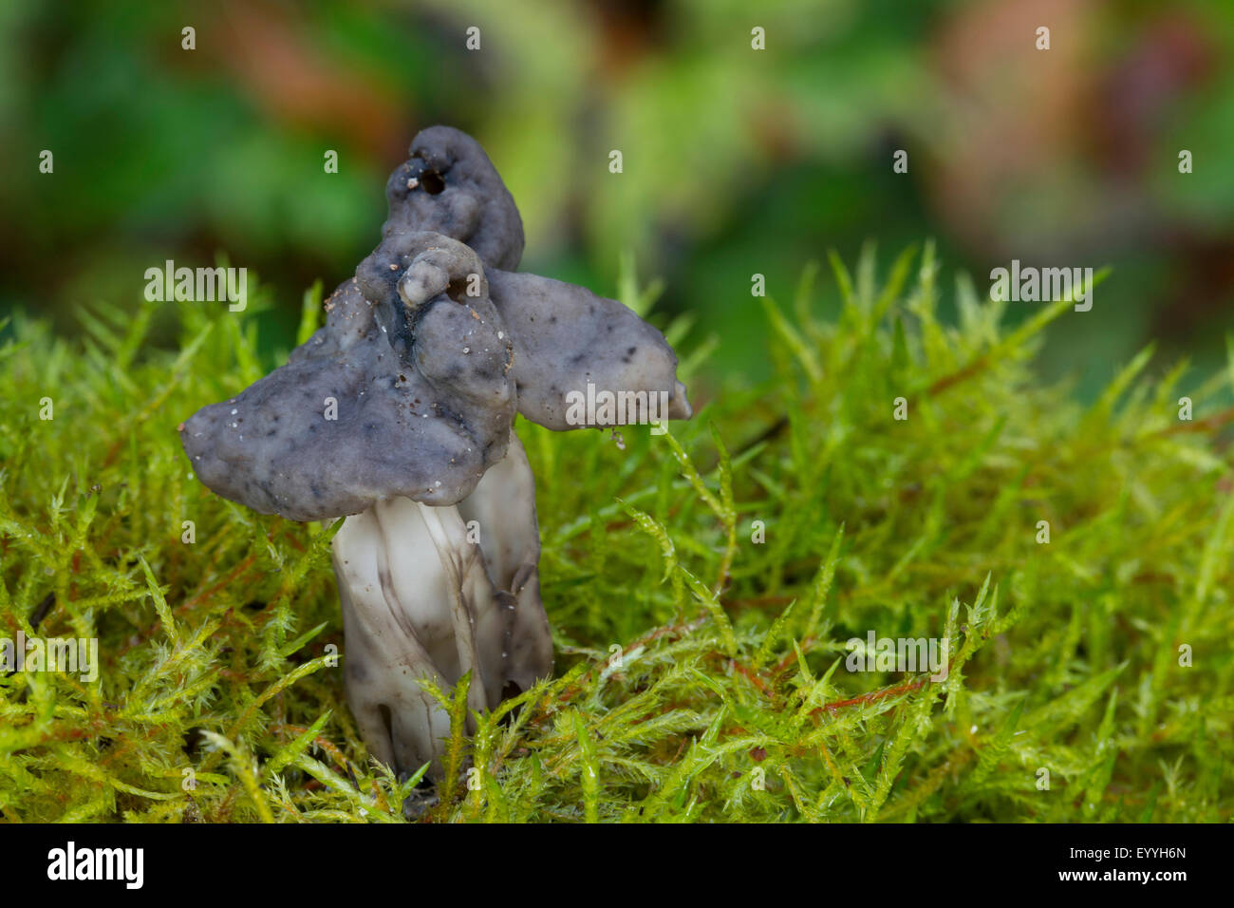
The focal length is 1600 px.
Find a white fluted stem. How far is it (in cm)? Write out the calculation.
Location: (439, 608)
Edges: (381, 759), (511, 432)
Apparent size = sqrt((511 - 381)^2 + (759 - 432)^2) = 352 px
True size: about 4.0 cm
Depth = focal length * true size / apparent size = 1600 * 4.0 / 352 = 18.2 cm
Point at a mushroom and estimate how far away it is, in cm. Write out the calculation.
Location: (432, 443)
Edges: (383, 759), (472, 141)
Apparent size = sqrt((472 - 383)^2 + (759 - 141)^2) = 624 px
True size: about 6.6 cm
Depth = focal length * true size / apparent size = 1600 * 6.6 / 624 = 16.9 cm
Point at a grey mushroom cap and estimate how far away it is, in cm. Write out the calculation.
Location: (375, 394)
Edges: (222, 496), (496, 312)
Apparent size = sqrt((496 - 222)^2 + (496 - 312)^2) = 330 px
True size: about 3.4 cm
Depth = focal length * true size / apparent size = 1600 * 3.4 / 330 = 16.5 cm
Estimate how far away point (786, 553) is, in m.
0.215
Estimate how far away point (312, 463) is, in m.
0.160
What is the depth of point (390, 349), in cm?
16.7
